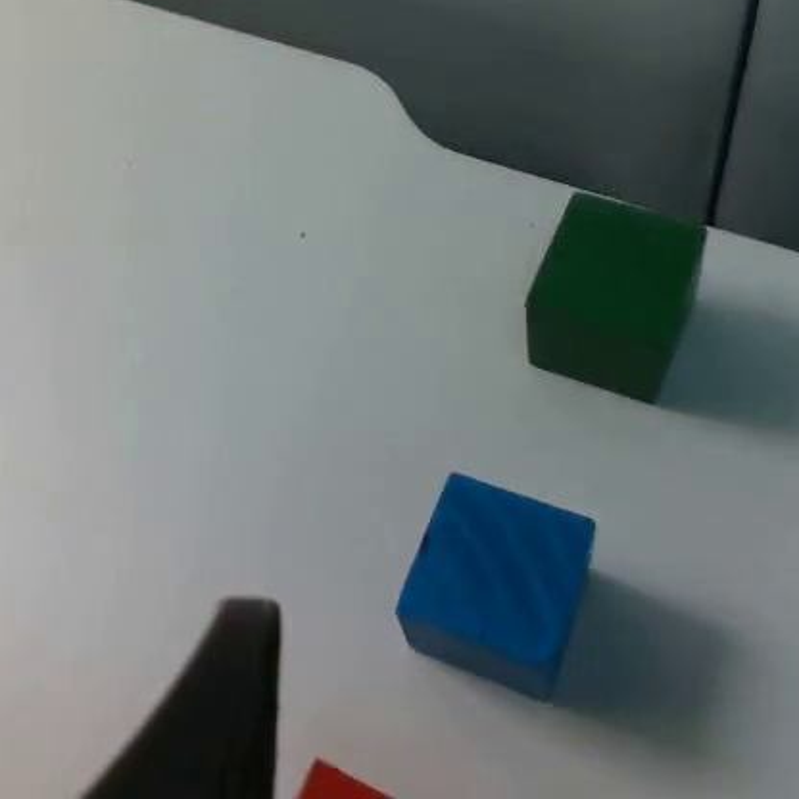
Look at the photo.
> I need the width of the green cube at (611, 292). Give it in mm.
About 53 millimetres.
> Camera-to-blue cube at (496, 579) range? Give it in mm.
About 363 millimetres.
